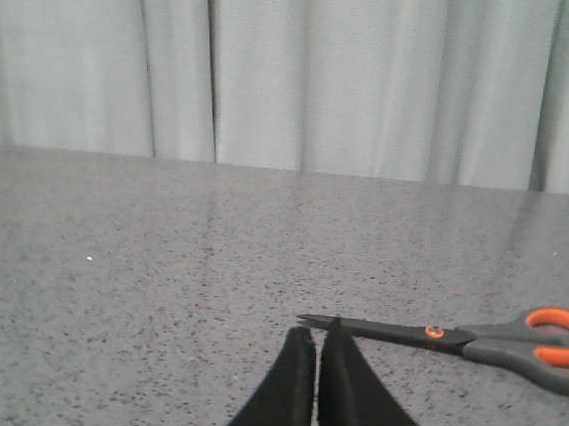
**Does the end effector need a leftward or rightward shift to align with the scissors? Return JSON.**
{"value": "right"}

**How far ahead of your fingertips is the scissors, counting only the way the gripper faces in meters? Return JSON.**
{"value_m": 0.144}

